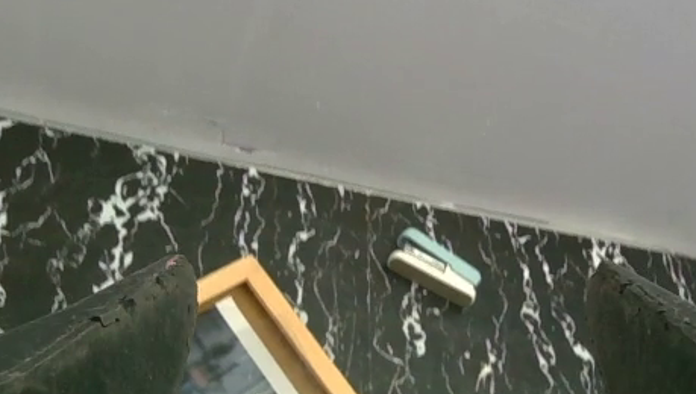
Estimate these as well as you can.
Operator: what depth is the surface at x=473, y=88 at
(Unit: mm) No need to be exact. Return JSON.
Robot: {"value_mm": 701}
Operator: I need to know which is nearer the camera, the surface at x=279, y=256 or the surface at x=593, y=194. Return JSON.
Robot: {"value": "surface at x=279, y=256"}
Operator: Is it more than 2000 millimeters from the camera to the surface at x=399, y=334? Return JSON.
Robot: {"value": false}
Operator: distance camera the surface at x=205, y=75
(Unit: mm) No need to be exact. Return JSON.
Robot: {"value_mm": 683}
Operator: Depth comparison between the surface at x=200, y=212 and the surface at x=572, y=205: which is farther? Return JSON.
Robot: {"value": "surface at x=572, y=205"}
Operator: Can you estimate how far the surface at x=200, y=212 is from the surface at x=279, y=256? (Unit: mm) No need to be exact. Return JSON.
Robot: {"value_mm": 94}
